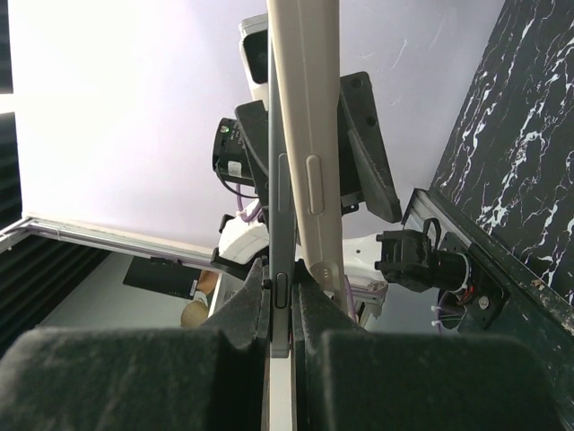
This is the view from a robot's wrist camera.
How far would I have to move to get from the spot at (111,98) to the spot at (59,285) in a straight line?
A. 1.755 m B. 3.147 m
B
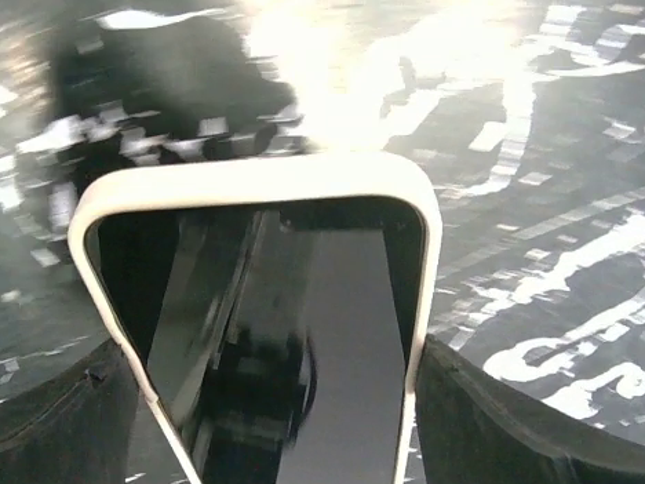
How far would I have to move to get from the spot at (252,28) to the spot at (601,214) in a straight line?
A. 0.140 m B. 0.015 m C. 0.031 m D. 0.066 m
A
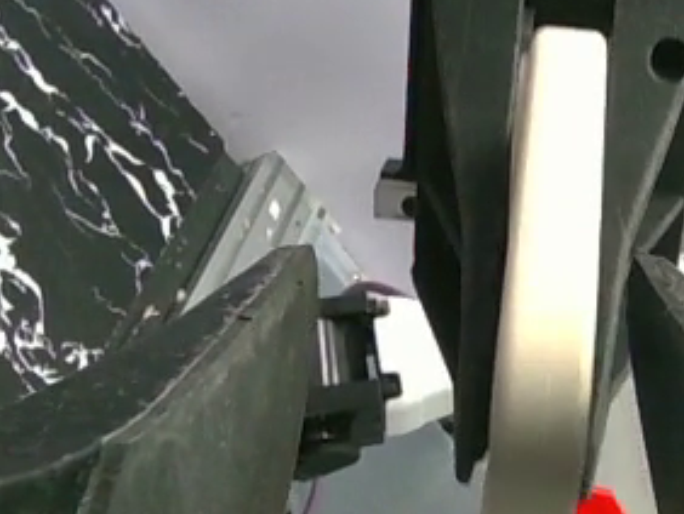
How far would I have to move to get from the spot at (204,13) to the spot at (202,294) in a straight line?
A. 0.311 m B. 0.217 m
B
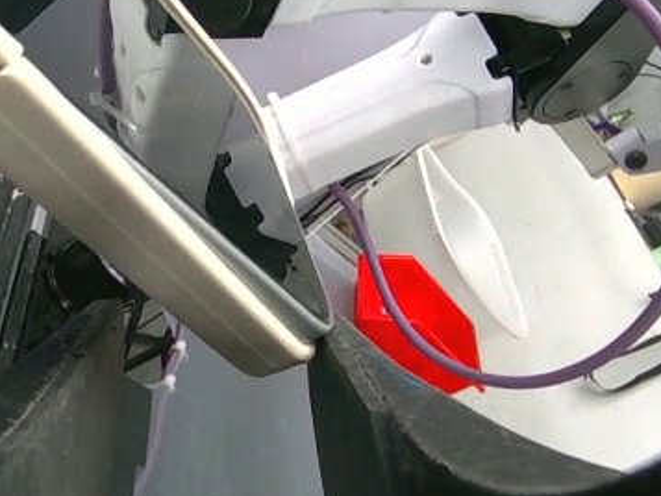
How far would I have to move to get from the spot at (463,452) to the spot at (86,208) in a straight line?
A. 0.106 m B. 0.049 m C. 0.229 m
B
